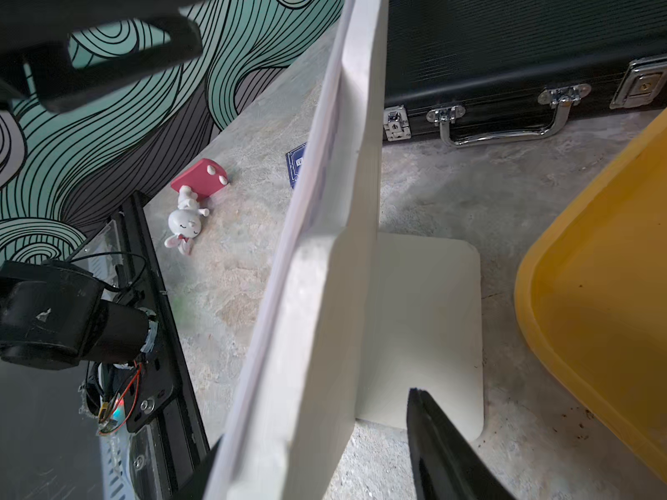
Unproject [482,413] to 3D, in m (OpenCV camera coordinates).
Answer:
(0.107, 0.110, 0.203)

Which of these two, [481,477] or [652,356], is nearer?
[481,477]

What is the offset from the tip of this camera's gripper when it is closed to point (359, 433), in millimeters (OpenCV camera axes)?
(21, 88, 132)

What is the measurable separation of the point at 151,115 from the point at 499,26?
0.52 m

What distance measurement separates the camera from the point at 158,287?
39.3 cm

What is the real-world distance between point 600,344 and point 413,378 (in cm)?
12.8

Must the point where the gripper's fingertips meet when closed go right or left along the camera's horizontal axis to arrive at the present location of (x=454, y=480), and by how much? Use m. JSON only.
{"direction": "right", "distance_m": 0.027}

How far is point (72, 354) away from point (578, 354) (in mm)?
421

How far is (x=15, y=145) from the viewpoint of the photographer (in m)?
0.41

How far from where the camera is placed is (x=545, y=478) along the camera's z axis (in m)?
0.18

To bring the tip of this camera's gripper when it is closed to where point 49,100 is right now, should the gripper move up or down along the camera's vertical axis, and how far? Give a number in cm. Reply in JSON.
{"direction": "up", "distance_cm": 11.1}

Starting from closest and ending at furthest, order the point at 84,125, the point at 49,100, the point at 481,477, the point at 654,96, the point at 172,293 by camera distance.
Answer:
1. the point at 481,477
2. the point at 49,100
3. the point at 654,96
4. the point at 172,293
5. the point at 84,125

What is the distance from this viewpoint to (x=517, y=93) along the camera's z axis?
0.821ft

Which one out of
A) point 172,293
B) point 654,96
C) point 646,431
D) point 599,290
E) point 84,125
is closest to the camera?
point 646,431

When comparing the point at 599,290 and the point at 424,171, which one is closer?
the point at 599,290

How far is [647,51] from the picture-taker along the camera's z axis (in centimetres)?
20.4

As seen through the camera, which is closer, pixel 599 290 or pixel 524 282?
pixel 524 282

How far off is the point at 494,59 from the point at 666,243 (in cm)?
19.0

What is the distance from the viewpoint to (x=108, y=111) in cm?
45.0

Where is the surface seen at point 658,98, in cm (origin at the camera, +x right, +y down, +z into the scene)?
(26.8, -11.7, 23.0)

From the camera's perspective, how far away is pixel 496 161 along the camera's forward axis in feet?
0.91

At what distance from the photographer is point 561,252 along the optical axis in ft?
0.65

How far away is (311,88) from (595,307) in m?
0.45

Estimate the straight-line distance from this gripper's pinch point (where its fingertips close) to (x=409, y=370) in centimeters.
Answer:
15.5

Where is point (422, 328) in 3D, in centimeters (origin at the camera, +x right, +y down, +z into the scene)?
(7.7, 6.2, 24.1)

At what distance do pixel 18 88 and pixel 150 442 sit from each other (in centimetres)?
32.3

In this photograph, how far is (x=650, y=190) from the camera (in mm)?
214
